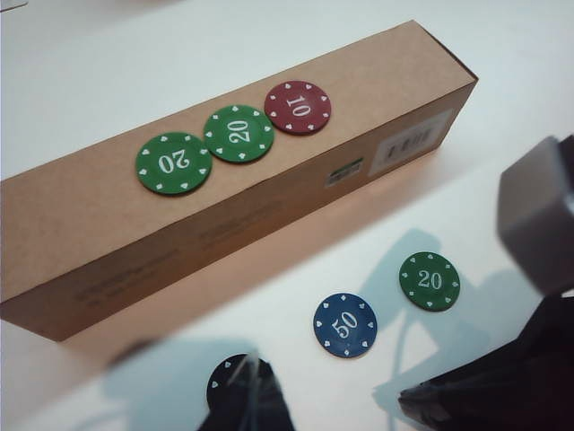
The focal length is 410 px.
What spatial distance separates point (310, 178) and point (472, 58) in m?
0.221

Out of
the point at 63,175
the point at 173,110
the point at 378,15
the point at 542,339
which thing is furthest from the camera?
the point at 378,15

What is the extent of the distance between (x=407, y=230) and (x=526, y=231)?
0.161 metres

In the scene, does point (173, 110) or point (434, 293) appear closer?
point (434, 293)

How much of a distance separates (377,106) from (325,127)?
3.6cm

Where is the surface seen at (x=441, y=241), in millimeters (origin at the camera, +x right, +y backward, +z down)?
(101, -279, 17)

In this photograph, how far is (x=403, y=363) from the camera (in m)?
0.242

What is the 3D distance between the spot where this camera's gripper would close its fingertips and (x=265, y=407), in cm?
1.4

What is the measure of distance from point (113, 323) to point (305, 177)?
14.3cm

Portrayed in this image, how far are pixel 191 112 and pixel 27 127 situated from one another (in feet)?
0.507

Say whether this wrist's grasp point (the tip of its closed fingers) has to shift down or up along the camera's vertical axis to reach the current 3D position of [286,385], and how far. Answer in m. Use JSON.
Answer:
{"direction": "down", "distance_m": 0.059}

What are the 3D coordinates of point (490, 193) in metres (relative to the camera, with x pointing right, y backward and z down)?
(0.143, -0.298, -0.017)

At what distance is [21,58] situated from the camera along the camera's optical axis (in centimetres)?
33.1

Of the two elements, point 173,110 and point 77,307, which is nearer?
point 77,307

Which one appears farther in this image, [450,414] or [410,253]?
[410,253]

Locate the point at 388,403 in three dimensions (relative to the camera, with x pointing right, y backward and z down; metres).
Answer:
(0.053, -0.232, 0.106)

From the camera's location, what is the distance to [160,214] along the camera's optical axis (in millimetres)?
204

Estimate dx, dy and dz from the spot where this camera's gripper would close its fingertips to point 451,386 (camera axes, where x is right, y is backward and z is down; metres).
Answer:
(0.078, -0.083, 0.036)

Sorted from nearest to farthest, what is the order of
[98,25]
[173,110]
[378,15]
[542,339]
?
1. [542,339]
2. [173,110]
3. [98,25]
4. [378,15]

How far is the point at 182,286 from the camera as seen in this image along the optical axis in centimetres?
25.6

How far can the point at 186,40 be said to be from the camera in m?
0.350

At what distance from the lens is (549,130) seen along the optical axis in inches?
12.93

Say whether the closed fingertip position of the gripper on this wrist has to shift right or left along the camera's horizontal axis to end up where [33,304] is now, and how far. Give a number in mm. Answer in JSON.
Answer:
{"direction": "left", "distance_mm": 114}

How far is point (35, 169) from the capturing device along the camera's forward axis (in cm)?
21.2

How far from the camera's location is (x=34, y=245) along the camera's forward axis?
193 mm

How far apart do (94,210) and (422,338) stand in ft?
0.653

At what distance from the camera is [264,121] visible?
0.753 feet
